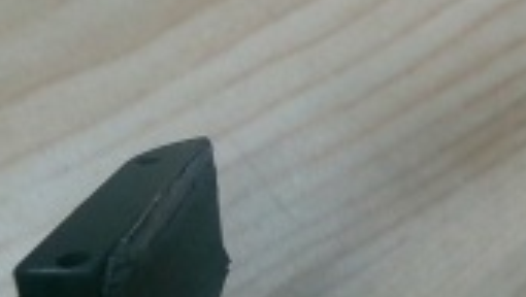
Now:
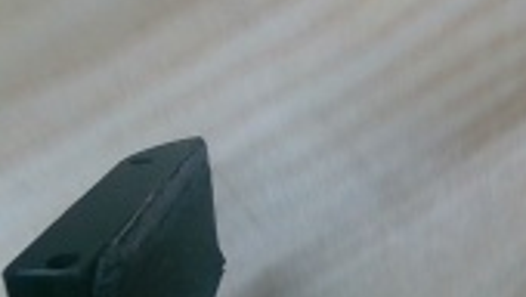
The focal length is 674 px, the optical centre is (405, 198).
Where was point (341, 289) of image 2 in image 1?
[362, 272]
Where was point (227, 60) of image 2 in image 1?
[257, 53]
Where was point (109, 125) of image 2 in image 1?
[145, 111]
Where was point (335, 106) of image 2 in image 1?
[359, 100]
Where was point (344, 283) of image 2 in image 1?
[365, 267]
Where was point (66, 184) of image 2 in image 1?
[104, 166]
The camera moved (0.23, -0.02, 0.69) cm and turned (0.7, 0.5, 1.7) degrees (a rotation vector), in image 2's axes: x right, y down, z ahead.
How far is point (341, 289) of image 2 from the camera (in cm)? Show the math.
Same point in image 1: (362, 272)
Lens distortion: small
With the camera's turn undone = (362, 272) rotated by (-0.7, -0.5, -1.7) degrees = (358, 282)
Shift in x = 358 - 341 = 17 px
Pixels from centre = 358 - 405 = -47 px
Depth = (focal length * move right - pixels from centre * move ahead) / shift = (674 * 0.23 - (-47) * 0.69) / 17 = (155.02 - (-32.43)) / 17 = 187.45 / 17 = 11.0 cm
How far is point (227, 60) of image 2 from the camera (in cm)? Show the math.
Same point in image 1: (257, 53)
Lens distortion: small
With the camera's turn undone = (257, 53) rotated by (-0.7, -0.5, -1.7) degrees = (247, 66)
Shift in x = 247 - 227 = 20 px
Pixels from centre = 247 - 405 = -158 px
Depth = (focal length * move right - pixels from centre * move ahead) / shift = (674 * 0.23 - (-158) * 0.69) / 20 = (155.02 - (-109.02)) / 20 = 264.04 / 20 = 13.2 cm
